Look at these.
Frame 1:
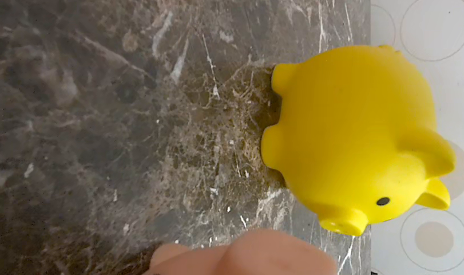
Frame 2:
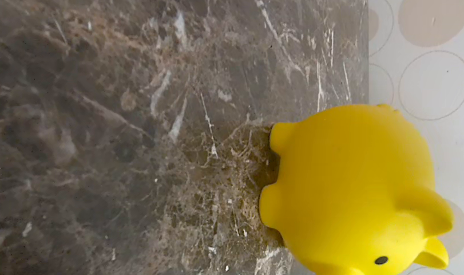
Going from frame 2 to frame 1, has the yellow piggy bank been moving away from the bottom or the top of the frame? the bottom
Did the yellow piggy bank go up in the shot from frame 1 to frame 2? no
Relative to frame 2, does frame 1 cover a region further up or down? down
